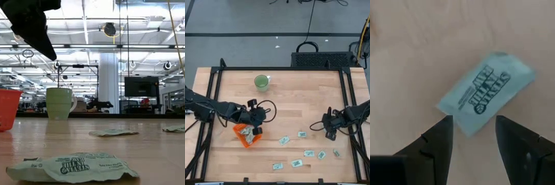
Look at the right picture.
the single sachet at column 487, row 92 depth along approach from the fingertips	1.5 cm.
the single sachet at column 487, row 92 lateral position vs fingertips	1.0 cm to the right.
